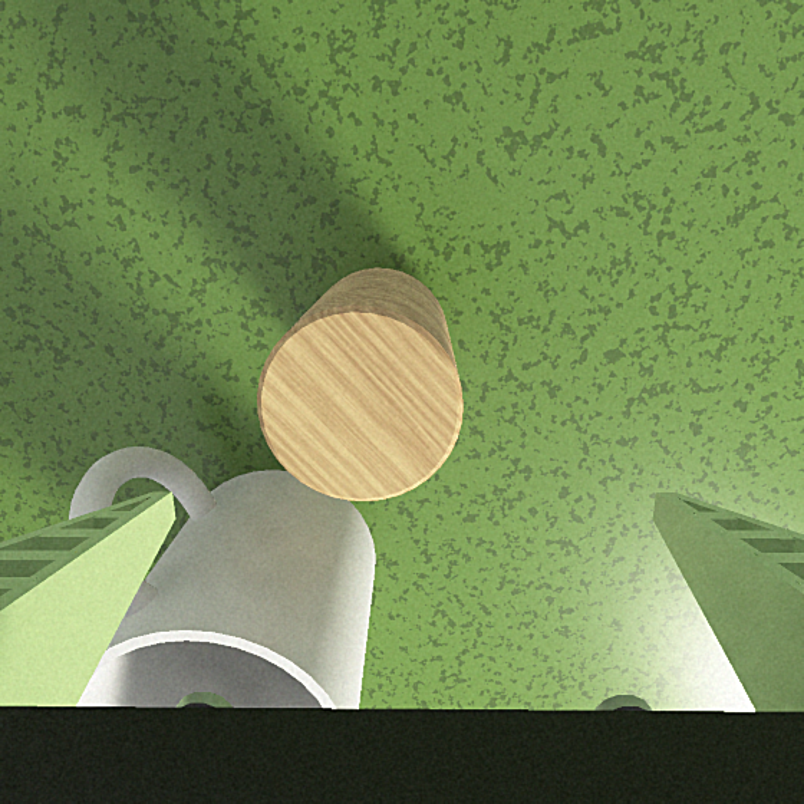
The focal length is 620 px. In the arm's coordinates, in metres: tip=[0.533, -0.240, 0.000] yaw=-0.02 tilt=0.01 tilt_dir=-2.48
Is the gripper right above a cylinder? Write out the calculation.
Cylinder: pixel (363, 389)
Where the gripper would land: (413, 444)
Gap right in the image ≈ -0.011 m
Gap up in the image ≈ 0.014 m
Image right, in the arm's axes = (cos(yaw), sin(yaw)) = (cos(-0.02), sin(-0.02)) = (1.000, -0.020)
Image up, in the arm's axes = (-sin(yaw), cos(yaw)) = (0.020, 1.000)
Move = gap right * image right + gap up * image up = -0.011 * (1.000, -0.020) + 0.014 * (0.020, 1.000) = (-0.011, 0.014) m
Target = tip + move = (0.533, -0.240) + (-0.011, 0.014) = (0.522, -0.226) m
Distance to move = sqrt((-0.011)^2 + 0.014^2) = 0.018 m
Lined up (within 0.02 m)? 0.018 < 0.02, so yes
